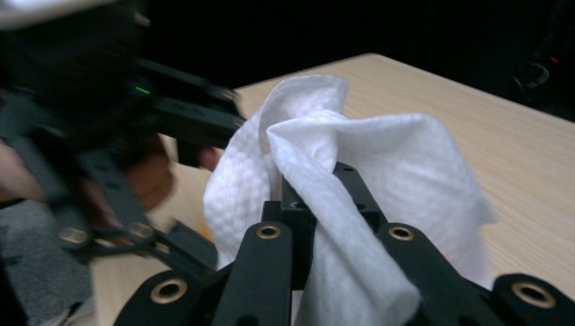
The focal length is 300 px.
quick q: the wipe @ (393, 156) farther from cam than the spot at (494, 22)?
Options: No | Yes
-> No
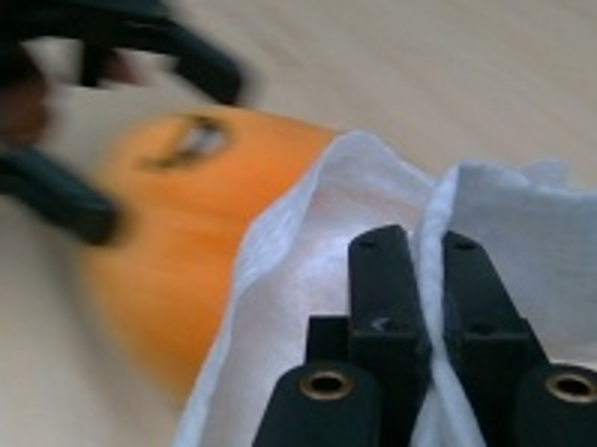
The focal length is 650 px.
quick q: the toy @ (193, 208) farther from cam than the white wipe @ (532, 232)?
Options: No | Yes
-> Yes
